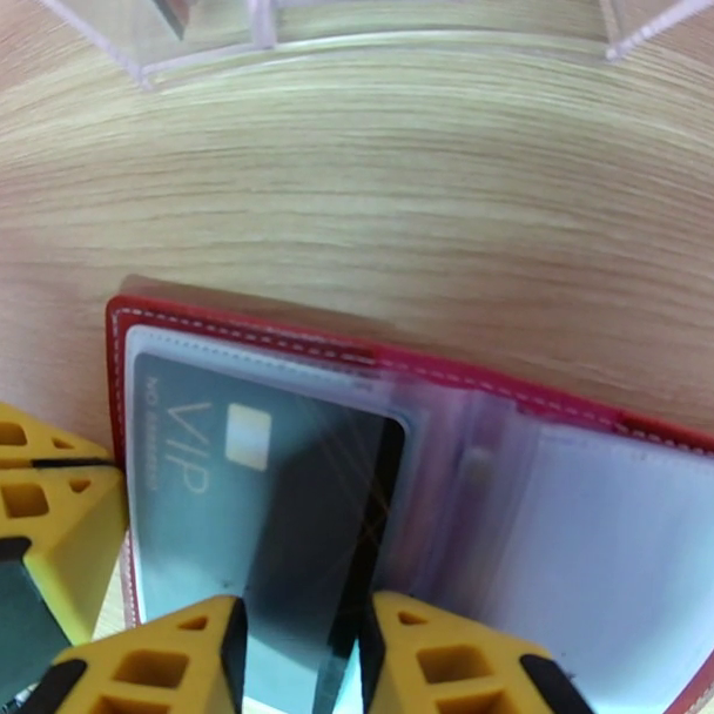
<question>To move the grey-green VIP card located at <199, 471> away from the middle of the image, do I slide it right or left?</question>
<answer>left</answer>
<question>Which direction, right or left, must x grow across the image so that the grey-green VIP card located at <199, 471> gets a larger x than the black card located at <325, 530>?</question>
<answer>left</answer>
